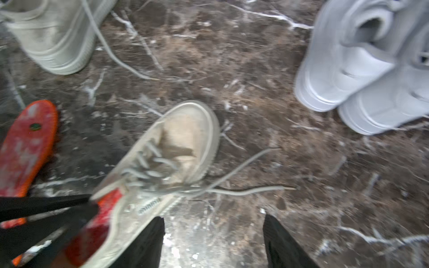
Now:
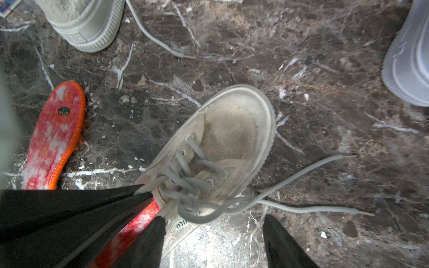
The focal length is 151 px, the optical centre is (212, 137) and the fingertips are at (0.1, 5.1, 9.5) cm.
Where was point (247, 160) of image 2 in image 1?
[195, 156]
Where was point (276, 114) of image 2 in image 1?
[222, 121]
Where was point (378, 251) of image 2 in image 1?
[300, 217]
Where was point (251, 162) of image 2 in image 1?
[199, 157]
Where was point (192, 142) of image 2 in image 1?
[151, 145]
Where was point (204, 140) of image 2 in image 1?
[162, 143]
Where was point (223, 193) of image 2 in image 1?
[178, 182]
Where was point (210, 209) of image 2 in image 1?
[167, 193]
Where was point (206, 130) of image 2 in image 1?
[164, 135]
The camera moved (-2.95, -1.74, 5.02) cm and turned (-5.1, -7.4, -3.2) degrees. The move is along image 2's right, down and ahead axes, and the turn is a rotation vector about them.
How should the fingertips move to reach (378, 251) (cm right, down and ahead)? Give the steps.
Same point in image 1: (300, 217)
Lens distortion: small
Corrected for the turn = (300, 217) rotated by (5.1, 7.4, 3.2) degrees = (319, 212)
Shift in x = 319 - 378 = -59 px
Pixels from centre = 319 - 212 = 107 px
Depth = (focal length * move right - pixels from centre * move ahead) / shift = (151 * (-2.95) - 107 * 5.02) / (-59) = (-445.45 - 537.14) / (-59) = -982.59 / (-59) = 16.7 cm
Right of the camera ~ 18.6 cm
Down from the camera ~ 11.8 cm
From the fingertips = (right, down, depth) - fingertips = (18.6, 11.8, 16.7) - (0.1, 5.1, 9.5) = (18.5, 6.7, 7.2) cm
Would the fingertips close on that exact spot? no
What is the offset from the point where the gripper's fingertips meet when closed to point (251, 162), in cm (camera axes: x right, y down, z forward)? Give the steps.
Same point in image 1: (199, 157)
Lens distortion: small
Corrected for the turn = (199, 157) rotated by (5.1, 7.4, 3.2) degrees = (218, 143)
Shift in x = 218 - 251 = -33 px
Pixels from centre = 218 - 212 = 6 px
Depth = (focal length * move right - pixels from centre * move ahead) / shift = (151 * (-2.95) - 6 * 5.02) / (-33) = (-445.45 - 30.12) / (-33) = -475.57 / (-33) = 14.4 cm
Right of the camera ~ 3.8 cm
Down from the camera ~ 2.2 cm
From the fingertips = (right, down, depth) - fingertips = (3.8, 2.2, 14.4) - (0.1, 5.1, 9.5) = (3.7, -2.9, 4.9) cm
Would the fingertips close on that exact spot? no
